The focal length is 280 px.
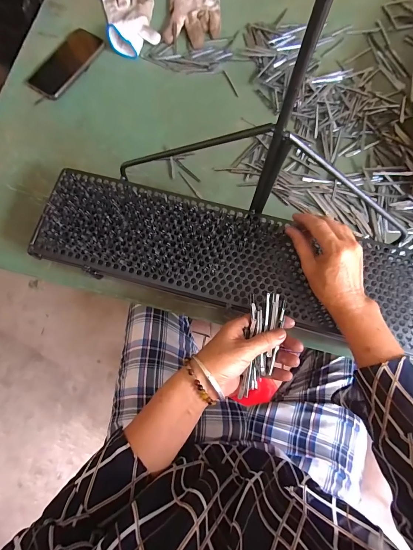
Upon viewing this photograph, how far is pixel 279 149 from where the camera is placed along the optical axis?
28.5cm

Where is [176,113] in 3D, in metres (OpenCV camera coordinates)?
(-0.057, -0.308, 0.539)

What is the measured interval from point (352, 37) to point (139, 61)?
0.435 meters

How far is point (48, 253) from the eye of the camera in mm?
423

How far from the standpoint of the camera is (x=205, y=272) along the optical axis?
1.300 feet

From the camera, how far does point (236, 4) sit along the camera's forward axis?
60.0 cm

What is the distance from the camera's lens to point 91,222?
416 millimetres

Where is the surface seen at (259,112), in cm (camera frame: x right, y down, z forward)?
(10.3, -31.4, 54.6)

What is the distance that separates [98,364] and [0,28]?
57.19 inches

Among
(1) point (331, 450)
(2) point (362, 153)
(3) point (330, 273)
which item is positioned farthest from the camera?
(2) point (362, 153)

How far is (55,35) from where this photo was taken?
590mm

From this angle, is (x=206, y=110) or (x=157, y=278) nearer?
(x=157, y=278)

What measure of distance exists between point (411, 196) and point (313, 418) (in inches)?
16.08

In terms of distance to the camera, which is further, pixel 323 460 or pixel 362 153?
pixel 362 153

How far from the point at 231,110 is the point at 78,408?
1068mm

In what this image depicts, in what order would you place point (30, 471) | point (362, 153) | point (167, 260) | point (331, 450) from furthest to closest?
point (30, 471) > point (362, 153) > point (331, 450) > point (167, 260)

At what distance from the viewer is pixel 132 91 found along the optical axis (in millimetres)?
552

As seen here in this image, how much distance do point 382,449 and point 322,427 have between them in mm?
171

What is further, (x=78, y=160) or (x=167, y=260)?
(x=78, y=160)

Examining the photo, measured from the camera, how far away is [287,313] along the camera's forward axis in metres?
0.385

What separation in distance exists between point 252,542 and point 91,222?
0.411 meters

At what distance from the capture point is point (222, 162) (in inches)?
20.38

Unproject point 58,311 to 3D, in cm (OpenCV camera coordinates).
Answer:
(-56.0, 13.9, 107.6)
